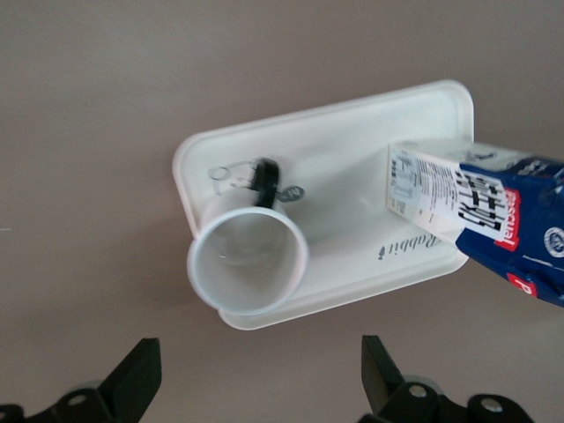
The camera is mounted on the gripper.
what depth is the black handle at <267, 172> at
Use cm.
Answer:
approx. 28.9 centimetres
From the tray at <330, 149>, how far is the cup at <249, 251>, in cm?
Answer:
approx. 13.4 centimetres
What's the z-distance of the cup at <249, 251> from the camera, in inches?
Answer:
approx. 14.1 inches
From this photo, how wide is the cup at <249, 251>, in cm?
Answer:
approx. 8.9 centimetres
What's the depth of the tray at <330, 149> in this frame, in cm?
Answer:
approx. 34.6 centimetres
